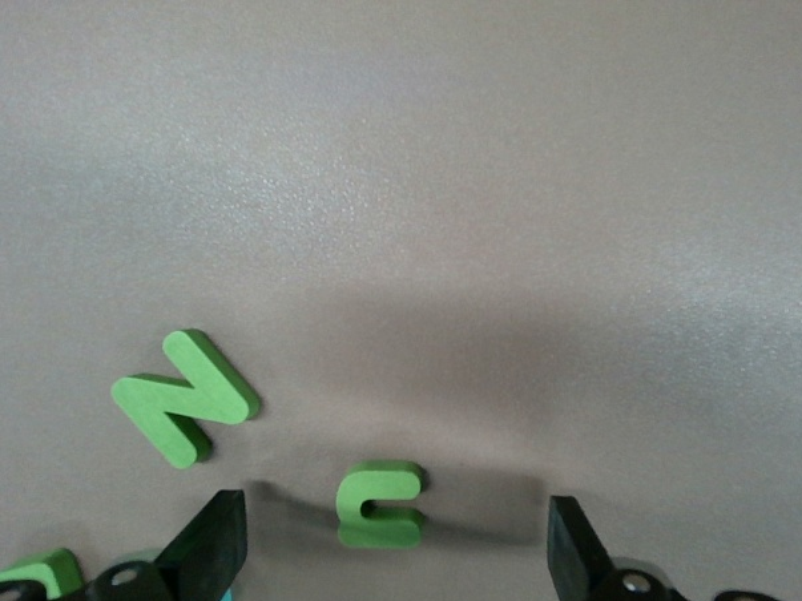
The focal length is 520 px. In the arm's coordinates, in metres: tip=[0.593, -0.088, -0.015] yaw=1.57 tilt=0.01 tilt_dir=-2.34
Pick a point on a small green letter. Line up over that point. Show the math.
Small green letter: at (351, 503)
Spot straight below the gripper: (397, 519)
Error right in the image ~ -0.011 m
Error up in the image ~ 0.014 m
Image right, in the arm's axes = (cos(yaw), sin(yaw)) = (cos(1.57), sin(1.57)) = (0.001, 1.000)
Image up, in the arm's axes = (-sin(yaw), cos(yaw)) = (-1.000, 0.001)
Move = error right * image right + error up * image up = -0.011 * (0.001, 1.000) + 0.014 * (-1.000, 0.001) = (-0.014, -0.011) m
Goal = tip + move = (0.593, -0.088) + (-0.014, -0.011) = (0.579, -0.099) m
Length of the move = sqrt((-0.014)**2 + (-0.011)**2) = 0.018 m
Lined up before the move (within 0.02 m)? 0.018 < 0.02, so yes
